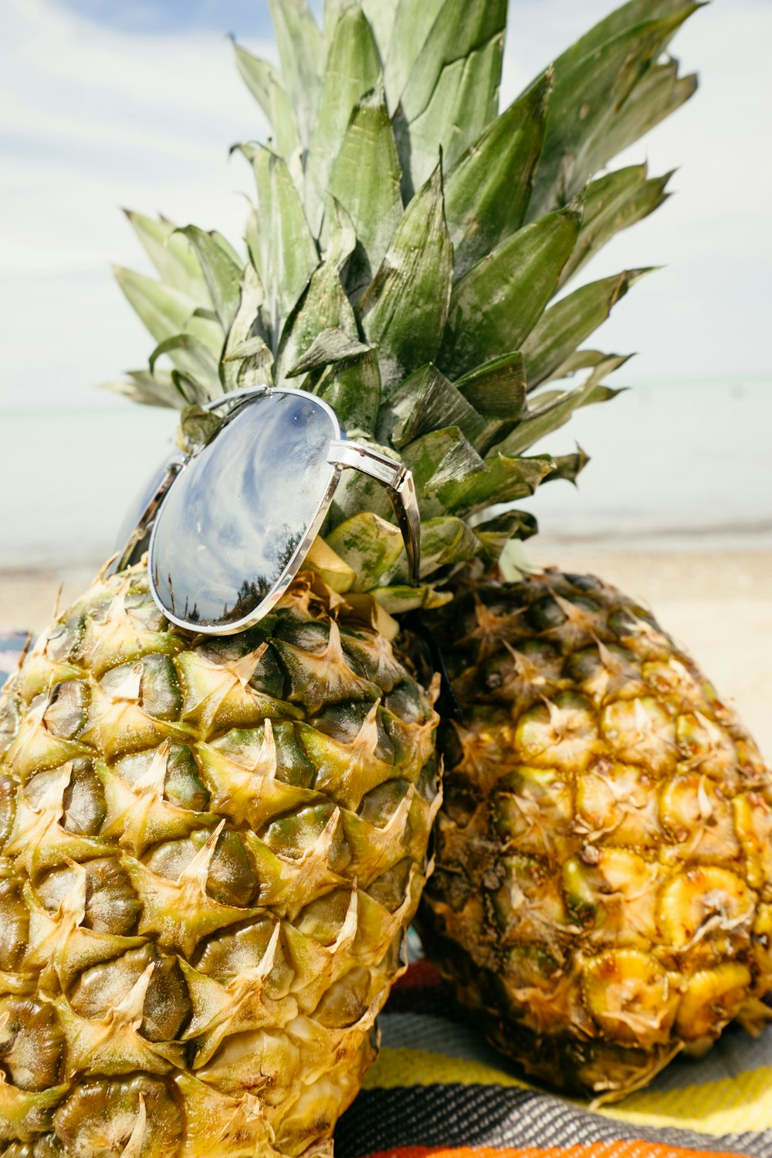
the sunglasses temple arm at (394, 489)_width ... 0.008m.
